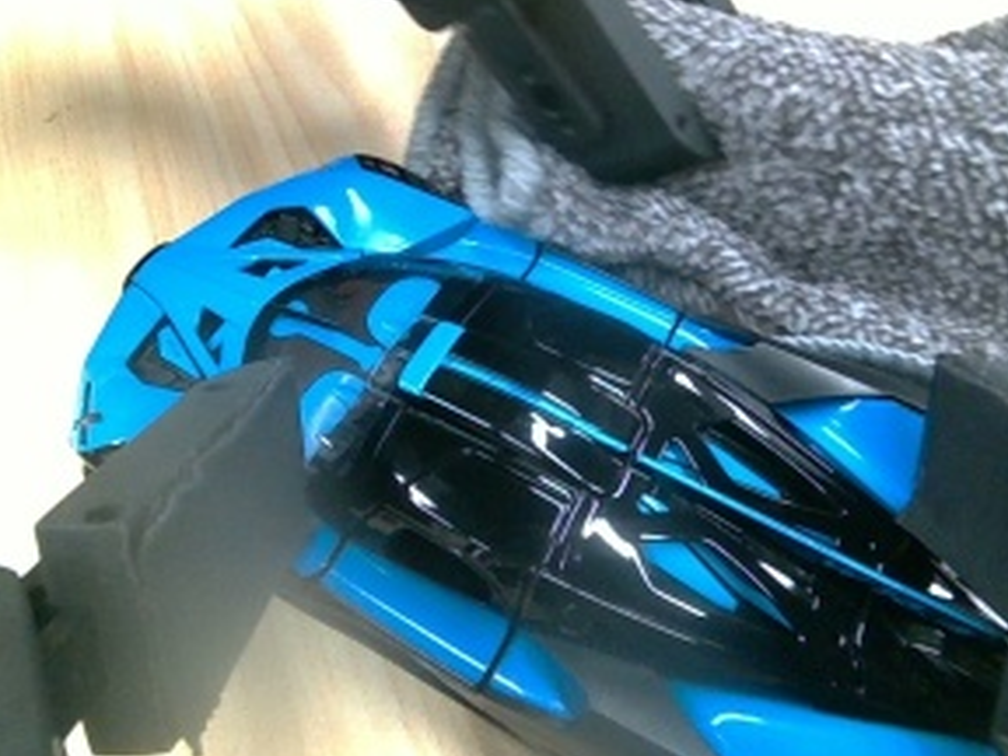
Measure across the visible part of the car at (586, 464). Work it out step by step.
Physical size ~ 5.8 cm
Edge pixels: (483, 711), (656, 298)
Size in the image = sqrt((656 - 483)**2 + (711 - 298)**2) = 448 px
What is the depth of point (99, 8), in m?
0.191
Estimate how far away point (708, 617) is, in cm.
8.5
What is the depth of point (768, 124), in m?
0.113
